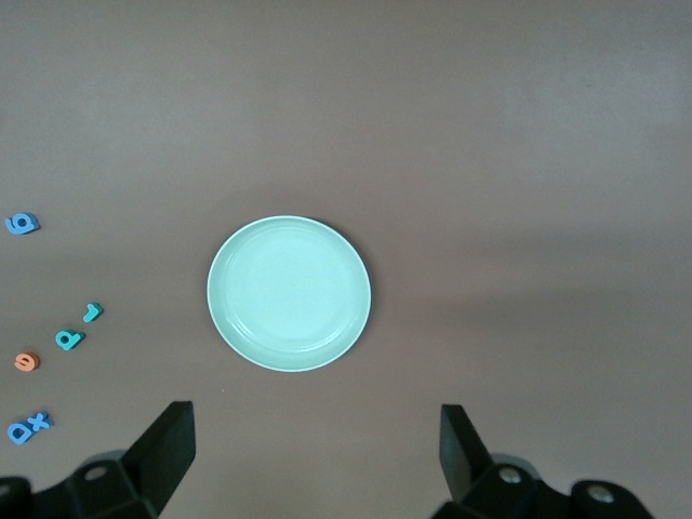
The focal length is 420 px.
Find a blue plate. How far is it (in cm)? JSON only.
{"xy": [289, 283], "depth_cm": 52.6}
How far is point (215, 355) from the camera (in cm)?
55.6
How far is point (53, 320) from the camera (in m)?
0.55
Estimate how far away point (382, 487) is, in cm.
59.6
